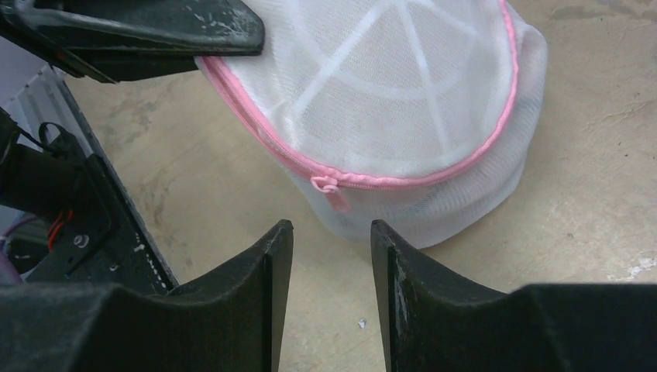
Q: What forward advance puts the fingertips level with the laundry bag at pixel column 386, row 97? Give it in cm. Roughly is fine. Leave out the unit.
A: 4
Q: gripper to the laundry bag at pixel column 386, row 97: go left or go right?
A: right
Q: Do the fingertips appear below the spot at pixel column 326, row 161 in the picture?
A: yes
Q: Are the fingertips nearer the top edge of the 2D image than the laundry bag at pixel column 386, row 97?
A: no
